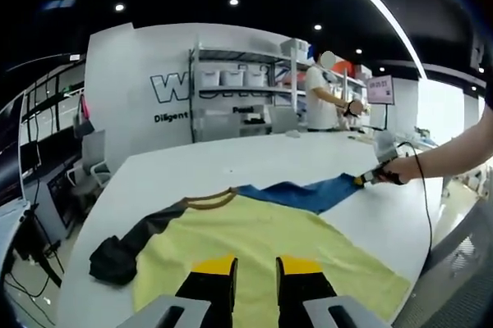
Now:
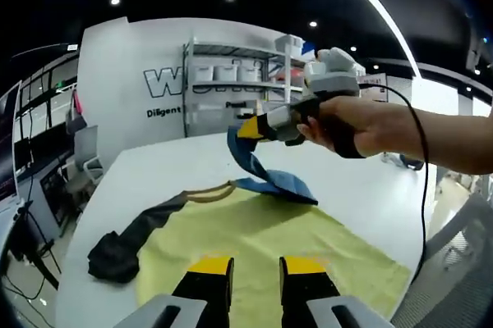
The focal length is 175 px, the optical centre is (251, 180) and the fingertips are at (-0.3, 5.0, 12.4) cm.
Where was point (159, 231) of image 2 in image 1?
[158, 237]
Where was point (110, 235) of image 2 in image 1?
[111, 239]
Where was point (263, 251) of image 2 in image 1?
[260, 259]
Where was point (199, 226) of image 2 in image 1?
[198, 233]
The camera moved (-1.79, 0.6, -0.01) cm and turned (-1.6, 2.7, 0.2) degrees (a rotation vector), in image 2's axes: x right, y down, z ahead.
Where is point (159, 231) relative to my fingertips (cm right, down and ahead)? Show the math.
Match in image 1: (158, 237)
Lens distortion: too large to triangulate
Depth ≈ 26.1 cm
Right of the camera ≈ -15.7 cm
Down from the camera ≈ 8.7 cm
Offset = (right, down, depth) − fingertips = (-15.7, 8.7, 26.1) − (-0.3, 5.0, 12.4) = (-15.4, 3.7, 13.7) cm
Between the fingers? no
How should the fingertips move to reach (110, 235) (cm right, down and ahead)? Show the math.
Match in image 1: (111, 239)
Lens distortion: too large to triangulate
Depth ≈ 21.2 cm
Right of the camera ≈ -23.8 cm
Down from the camera ≈ 9.3 cm
Offset = (right, down, depth) − fingertips = (-23.8, 9.3, 21.2) − (-0.3, 5.0, 12.4) = (-23.5, 4.3, 8.8) cm
Between the fingers? no
